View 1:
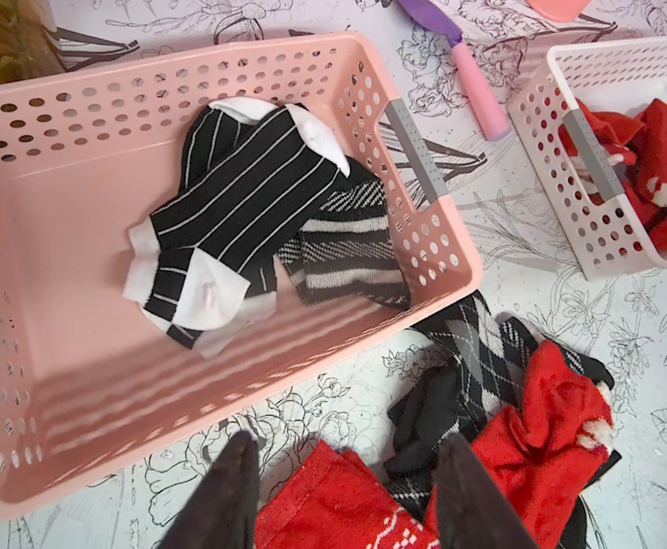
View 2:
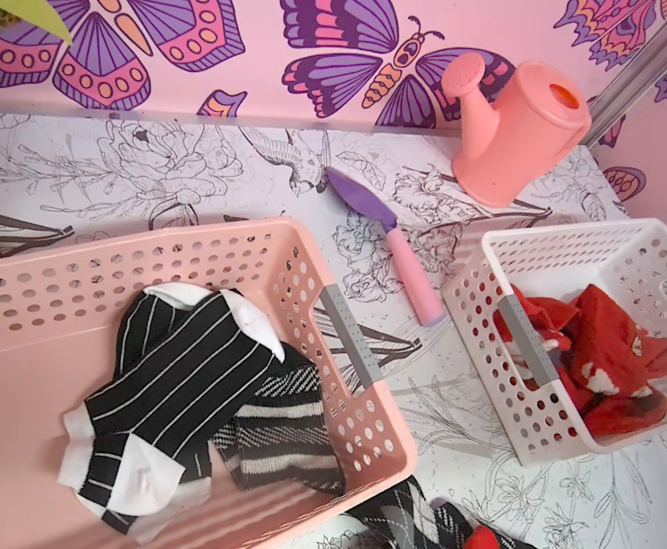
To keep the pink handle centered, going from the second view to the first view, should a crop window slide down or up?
Up.
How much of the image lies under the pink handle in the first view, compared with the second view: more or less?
More.
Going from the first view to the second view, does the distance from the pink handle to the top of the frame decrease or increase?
Increase.
